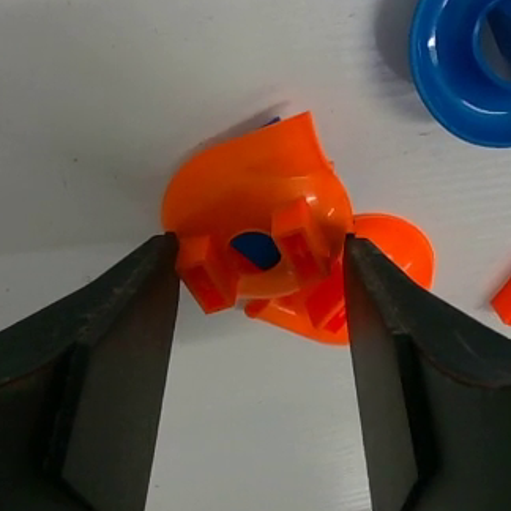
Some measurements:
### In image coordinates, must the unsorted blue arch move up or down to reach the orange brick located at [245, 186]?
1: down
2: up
1

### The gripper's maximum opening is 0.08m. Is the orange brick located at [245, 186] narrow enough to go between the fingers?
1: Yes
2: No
1

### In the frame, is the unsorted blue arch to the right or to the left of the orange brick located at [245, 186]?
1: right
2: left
1

